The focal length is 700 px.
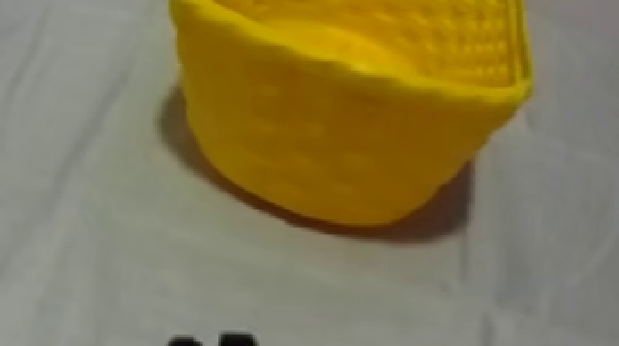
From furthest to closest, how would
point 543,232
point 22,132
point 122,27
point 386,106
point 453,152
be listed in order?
point 122,27 → point 543,232 → point 22,132 → point 453,152 → point 386,106

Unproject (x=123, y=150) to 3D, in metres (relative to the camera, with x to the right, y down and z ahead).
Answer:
(-0.102, -0.013, 0.372)

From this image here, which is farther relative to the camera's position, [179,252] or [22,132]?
[22,132]

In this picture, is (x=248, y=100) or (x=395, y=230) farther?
(x=395, y=230)

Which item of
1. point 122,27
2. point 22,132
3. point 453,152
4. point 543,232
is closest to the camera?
point 453,152

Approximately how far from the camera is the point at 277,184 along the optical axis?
34.6 centimetres

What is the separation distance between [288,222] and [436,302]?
0.288 ft

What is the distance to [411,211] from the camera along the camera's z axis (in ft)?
1.205

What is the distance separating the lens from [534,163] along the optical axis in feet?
1.504

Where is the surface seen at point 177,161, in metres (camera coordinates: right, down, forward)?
(-0.072, -0.007, 0.375)

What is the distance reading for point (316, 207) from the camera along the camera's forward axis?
351mm

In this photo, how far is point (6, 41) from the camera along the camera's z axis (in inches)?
16.51

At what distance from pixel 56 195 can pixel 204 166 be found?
0.083m

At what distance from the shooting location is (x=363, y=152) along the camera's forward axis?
0.318 m

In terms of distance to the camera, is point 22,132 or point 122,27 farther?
point 122,27

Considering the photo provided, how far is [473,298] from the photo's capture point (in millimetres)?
357

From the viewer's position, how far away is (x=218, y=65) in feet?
1.009

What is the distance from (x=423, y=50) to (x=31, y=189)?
285 millimetres

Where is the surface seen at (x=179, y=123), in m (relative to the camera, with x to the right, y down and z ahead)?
(-0.075, -0.029, 0.398)

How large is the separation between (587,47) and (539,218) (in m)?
0.273

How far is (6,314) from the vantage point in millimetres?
280

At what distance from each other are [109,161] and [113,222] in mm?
44

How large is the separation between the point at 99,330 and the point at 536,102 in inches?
14.64
